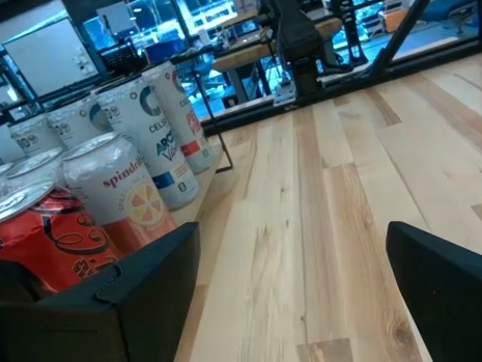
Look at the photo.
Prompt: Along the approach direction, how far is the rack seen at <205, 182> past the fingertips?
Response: 32.7 cm

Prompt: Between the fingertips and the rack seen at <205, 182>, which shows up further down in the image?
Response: the fingertips

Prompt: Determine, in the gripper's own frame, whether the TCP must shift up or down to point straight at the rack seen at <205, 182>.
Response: down

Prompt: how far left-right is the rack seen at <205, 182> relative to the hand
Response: 8.7 cm left

